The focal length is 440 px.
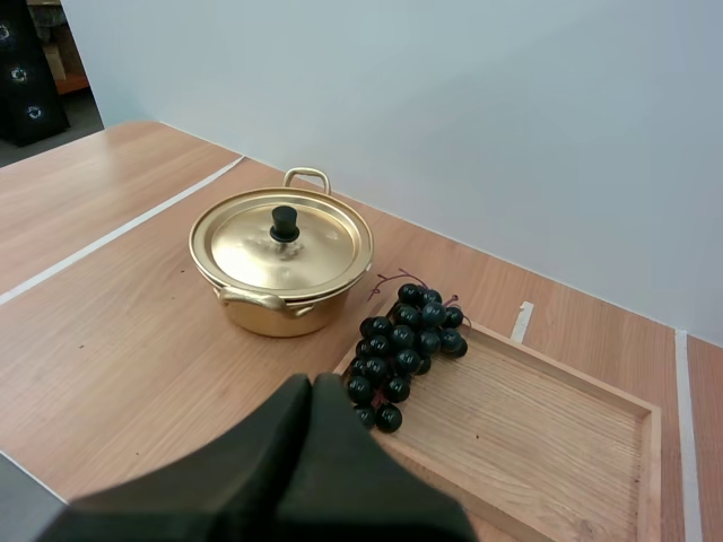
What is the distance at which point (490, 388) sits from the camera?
1.287ft

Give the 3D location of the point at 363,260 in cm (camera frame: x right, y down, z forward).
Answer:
(-0.1, -1.4, 40.3)

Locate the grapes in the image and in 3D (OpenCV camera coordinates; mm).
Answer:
[406, 340], at (34, 52, 354)

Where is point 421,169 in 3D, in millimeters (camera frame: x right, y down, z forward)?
(70, -129, 533)

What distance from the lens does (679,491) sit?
1.147ft

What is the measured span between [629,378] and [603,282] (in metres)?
0.119

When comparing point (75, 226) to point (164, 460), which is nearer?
point (164, 460)

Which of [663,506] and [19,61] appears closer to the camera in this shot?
[663,506]

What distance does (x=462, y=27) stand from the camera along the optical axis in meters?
0.418

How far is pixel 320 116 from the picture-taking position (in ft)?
1.832

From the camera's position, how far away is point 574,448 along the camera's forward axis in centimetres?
35.7

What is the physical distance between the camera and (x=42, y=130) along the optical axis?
2.069m

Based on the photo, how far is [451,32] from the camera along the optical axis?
0.425 meters

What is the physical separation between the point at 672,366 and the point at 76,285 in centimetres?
61.6

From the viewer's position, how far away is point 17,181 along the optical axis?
21.80 inches

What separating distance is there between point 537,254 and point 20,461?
52.5 centimetres

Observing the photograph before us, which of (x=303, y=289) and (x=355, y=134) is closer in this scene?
(x=303, y=289)

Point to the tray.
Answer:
(542, 424)

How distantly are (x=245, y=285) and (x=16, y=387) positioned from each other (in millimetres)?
203
